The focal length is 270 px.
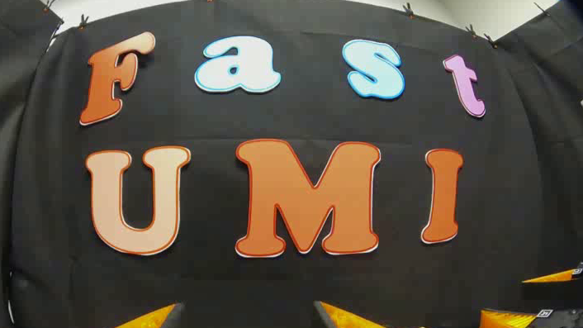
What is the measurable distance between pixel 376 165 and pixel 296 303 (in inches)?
18.57

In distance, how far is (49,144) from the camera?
0.555 metres

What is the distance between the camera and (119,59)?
652 millimetres

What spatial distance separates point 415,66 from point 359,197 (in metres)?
0.568

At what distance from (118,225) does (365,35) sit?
1014 millimetres

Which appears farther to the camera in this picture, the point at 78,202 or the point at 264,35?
the point at 264,35

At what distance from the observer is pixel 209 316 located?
570 millimetres

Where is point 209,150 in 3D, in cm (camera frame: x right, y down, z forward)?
(-20.2, -4.0, 63.2)

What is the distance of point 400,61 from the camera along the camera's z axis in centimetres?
78.6

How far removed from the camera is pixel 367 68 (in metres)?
0.749

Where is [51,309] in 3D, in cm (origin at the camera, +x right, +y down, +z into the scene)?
(-74.2, 50.9, 44.3)

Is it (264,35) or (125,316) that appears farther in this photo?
(264,35)

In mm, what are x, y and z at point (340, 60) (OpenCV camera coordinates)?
(161, -360, 750)

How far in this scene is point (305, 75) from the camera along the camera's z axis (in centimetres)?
72.4

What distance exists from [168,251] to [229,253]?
0.158 m

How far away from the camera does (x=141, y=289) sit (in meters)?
0.542

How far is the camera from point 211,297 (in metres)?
0.579

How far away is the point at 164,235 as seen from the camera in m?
0.577

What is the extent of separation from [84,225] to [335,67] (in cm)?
88.9

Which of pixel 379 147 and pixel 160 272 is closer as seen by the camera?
pixel 160 272

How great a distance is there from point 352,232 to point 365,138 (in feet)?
0.941
